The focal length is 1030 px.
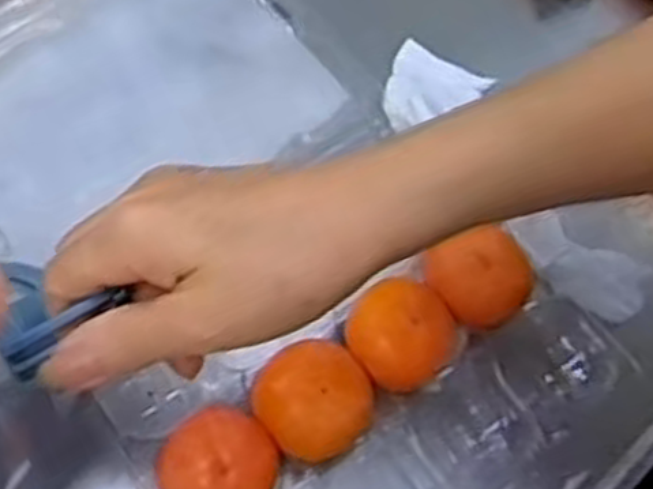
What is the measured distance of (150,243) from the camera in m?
0.307

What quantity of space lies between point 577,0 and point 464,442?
27.4cm

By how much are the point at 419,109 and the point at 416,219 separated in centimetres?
25.7

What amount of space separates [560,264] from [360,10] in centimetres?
17.7

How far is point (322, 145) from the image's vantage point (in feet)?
1.753

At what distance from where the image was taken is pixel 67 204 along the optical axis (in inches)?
20.06

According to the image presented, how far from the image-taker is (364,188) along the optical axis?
0.301m

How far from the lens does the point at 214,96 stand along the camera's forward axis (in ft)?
1.804

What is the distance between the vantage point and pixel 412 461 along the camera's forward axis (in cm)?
49.5

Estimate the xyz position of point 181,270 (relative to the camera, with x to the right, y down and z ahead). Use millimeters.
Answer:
(-43, 8, 306)

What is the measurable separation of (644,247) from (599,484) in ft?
0.440

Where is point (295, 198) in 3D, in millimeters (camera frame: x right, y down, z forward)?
(-9, -13, 298)

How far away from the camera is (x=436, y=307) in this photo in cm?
49.3

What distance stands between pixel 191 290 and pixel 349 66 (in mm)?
275

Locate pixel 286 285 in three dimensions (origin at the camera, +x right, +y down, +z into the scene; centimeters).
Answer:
(-1.2, 1.2, 30.1)

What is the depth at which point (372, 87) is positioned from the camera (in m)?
0.549

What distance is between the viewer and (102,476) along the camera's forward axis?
1.577 ft

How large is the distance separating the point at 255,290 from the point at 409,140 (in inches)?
2.46
